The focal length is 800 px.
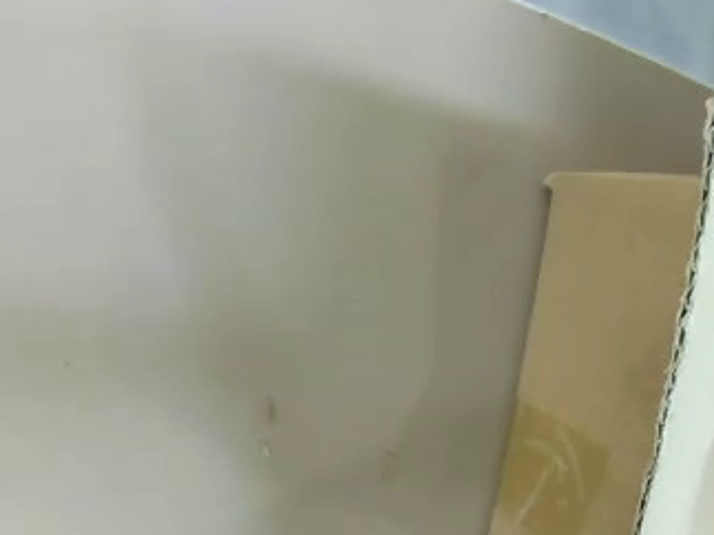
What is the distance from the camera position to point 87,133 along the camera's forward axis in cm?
25.0

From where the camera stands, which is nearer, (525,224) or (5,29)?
(5,29)

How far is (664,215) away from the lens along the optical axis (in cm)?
25.6

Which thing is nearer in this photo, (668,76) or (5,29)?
(5,29)

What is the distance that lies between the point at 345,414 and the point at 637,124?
180 millimetres

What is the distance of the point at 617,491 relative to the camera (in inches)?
10.15

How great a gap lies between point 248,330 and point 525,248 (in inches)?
4.62

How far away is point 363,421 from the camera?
298 millimetres

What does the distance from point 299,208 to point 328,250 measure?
0.061ft

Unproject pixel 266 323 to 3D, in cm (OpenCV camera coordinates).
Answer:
(-3.2, 1.9, 27.9)

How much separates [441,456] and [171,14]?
19.6 centimetres

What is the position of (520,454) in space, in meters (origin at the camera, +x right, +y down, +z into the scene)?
(0.067, 0.074, 0.314)

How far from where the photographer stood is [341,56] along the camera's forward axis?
0.28 m

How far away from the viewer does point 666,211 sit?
0.841 ft

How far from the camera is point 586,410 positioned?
281mm

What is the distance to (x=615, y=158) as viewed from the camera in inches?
13.16

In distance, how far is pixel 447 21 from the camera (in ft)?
0.97

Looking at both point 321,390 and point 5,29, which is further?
point 321,390

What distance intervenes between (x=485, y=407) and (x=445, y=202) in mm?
85

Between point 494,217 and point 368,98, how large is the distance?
69 millimetres

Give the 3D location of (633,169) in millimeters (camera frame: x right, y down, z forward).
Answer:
(121, -46, 339)
